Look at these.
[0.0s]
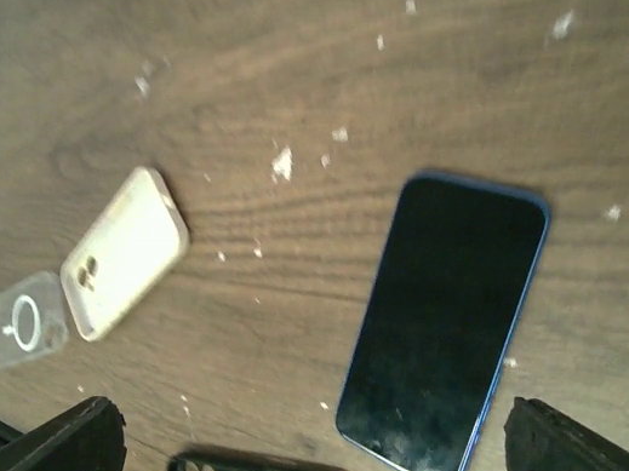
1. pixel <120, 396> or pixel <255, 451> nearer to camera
Pixel <255, 451>.
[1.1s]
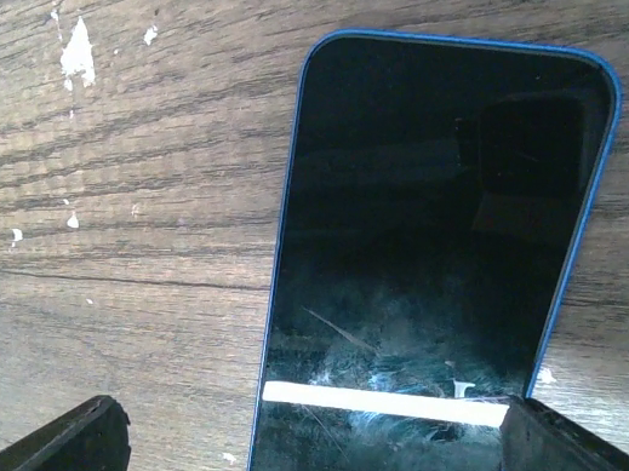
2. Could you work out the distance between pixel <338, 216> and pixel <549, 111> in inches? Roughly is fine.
They're about 2 inches apart.
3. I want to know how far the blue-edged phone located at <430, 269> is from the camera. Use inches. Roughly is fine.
It's 5 inches away.
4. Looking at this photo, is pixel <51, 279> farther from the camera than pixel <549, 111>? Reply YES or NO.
YES
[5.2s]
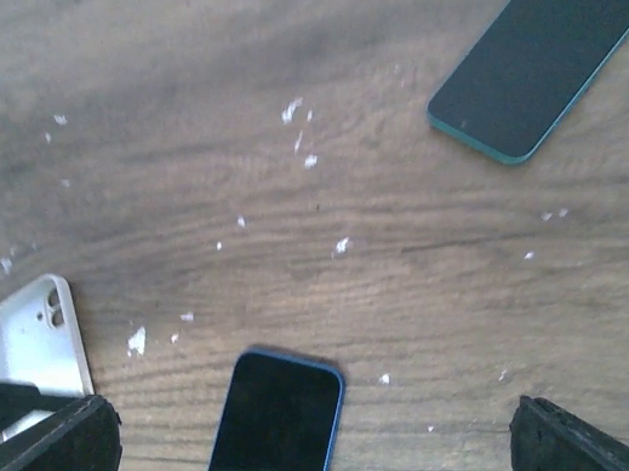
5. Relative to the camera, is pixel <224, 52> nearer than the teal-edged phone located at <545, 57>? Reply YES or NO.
NO
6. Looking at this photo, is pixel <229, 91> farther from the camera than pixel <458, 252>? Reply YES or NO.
YES
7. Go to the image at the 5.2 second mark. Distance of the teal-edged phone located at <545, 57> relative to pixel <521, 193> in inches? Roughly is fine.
roughly 3 inches
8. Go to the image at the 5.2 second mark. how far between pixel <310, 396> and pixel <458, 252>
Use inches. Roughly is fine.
About 5 inches, straight-line.
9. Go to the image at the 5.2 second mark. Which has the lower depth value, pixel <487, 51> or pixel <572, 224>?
Pixel <572, 224>, it seems.
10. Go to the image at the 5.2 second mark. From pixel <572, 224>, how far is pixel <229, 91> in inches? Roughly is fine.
About 10 inches, straight-line.
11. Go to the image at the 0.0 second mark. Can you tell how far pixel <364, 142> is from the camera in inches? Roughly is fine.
About 10 inches from the camera.
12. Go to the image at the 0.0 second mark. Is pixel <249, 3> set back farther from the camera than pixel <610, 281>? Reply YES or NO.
YES
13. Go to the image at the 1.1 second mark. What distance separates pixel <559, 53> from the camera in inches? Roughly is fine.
Looks like 4 inches.
